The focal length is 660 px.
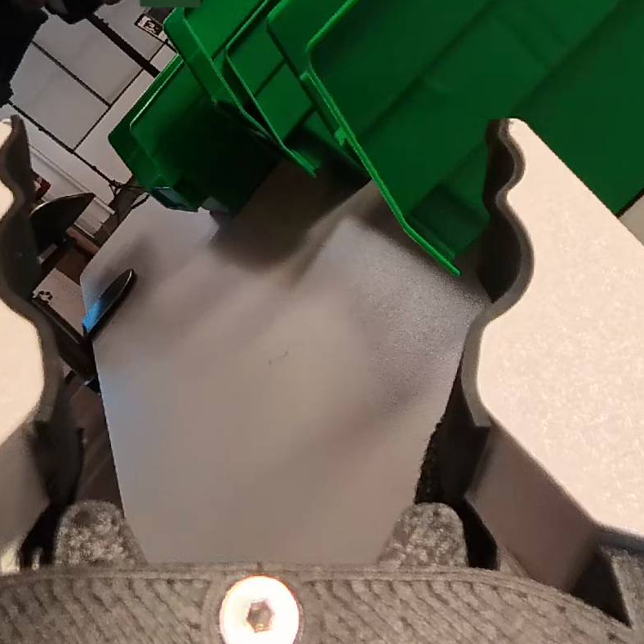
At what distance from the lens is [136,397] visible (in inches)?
16.04

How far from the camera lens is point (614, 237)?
10.1 centimetres

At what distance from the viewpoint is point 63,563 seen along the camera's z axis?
0.201 feet

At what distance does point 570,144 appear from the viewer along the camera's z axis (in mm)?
179

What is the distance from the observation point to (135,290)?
564mm

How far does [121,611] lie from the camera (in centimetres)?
5.6

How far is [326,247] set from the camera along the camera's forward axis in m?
0.33

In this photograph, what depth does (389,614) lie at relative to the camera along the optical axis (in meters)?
0.06

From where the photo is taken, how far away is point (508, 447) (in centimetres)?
7.5
